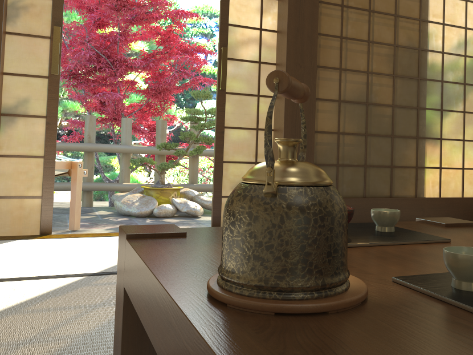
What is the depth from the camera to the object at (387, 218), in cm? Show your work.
Edge pixels: (371, 215), (400, 215)
Physical span parallel to the image plane ≈ 7.3 cm
Span in the image = 400 - 371 = 29 px
Focal length ≈ 510 px
Depth = focal length × physical span / span in the image = 510 × 7.3 / 29 = 128.4 cm
